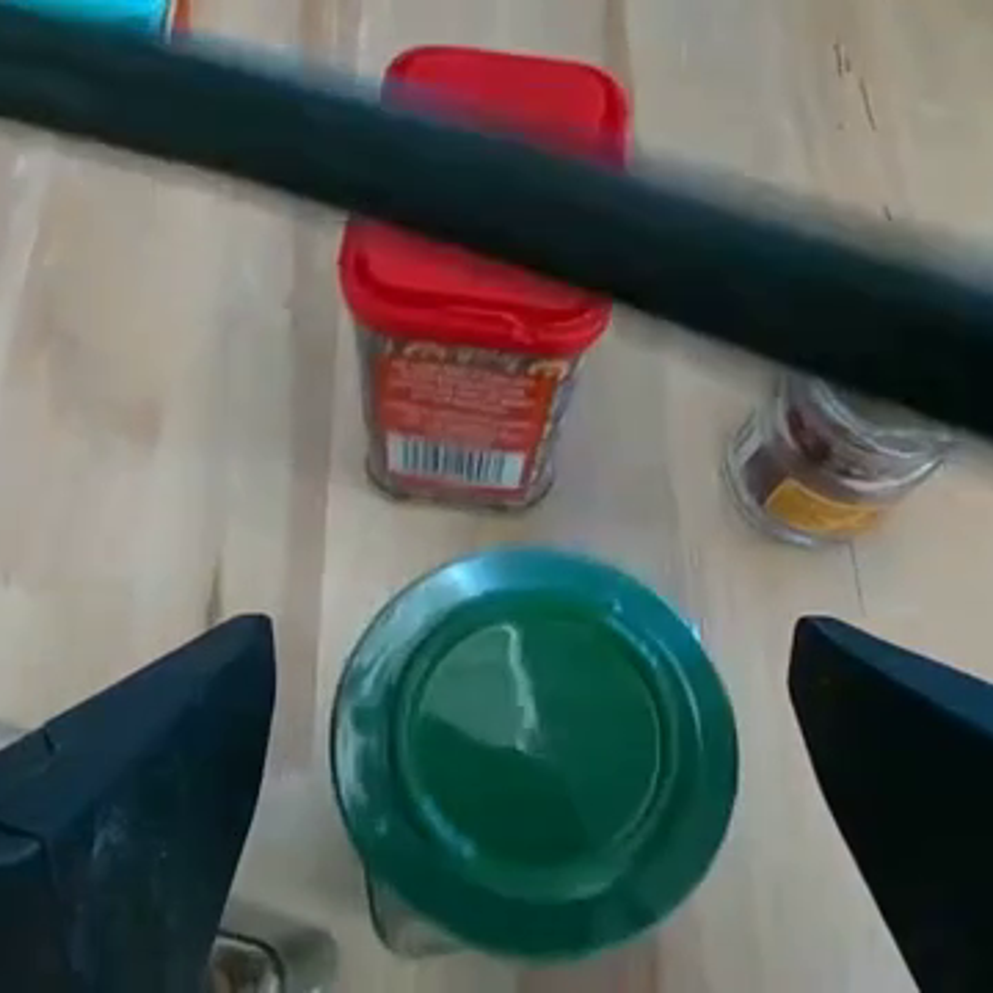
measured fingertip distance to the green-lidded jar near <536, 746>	0.6 in
